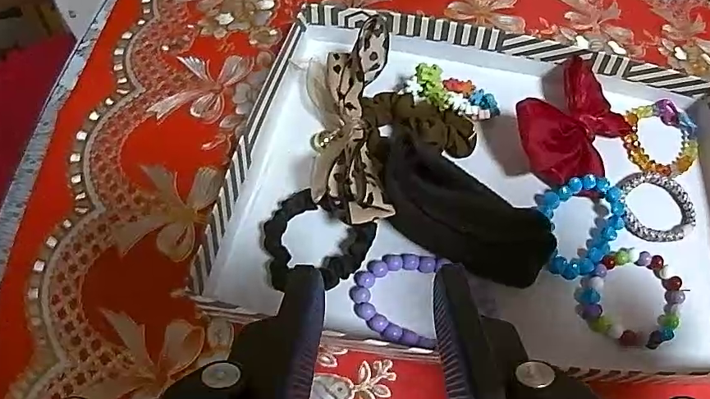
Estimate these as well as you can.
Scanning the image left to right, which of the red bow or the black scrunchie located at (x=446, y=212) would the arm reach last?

the red bow

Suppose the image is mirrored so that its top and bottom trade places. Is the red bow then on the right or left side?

right

